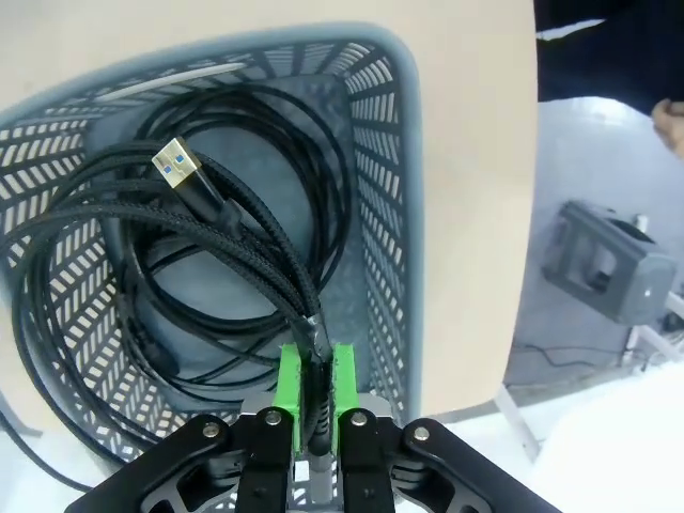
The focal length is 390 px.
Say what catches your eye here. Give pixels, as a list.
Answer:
- braided black cable (239,251)
- usb connector (174,165)

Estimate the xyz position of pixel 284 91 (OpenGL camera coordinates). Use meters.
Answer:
(-0.039, 0.118, -0.244)

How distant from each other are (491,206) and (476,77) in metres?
0.105

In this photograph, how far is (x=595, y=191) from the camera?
1230 millimetres

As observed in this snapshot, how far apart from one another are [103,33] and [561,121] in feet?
4.362

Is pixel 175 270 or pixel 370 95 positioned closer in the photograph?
pixel 370 95

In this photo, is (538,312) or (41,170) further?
(538,312)

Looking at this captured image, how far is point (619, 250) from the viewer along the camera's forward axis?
101.2 cm

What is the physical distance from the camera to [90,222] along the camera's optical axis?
247 mm

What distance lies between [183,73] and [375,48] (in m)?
0.089

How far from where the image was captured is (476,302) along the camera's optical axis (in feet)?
1.103

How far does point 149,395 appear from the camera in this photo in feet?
1.003

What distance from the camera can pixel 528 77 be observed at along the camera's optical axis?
0.257m

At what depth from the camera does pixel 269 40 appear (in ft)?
0.419

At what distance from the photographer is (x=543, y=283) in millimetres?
1368

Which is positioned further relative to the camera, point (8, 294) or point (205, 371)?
point (205, 371)

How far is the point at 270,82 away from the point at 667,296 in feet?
4.728

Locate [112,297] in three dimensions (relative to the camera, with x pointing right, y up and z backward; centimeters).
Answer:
(-18.1, -2.5, -27.0)
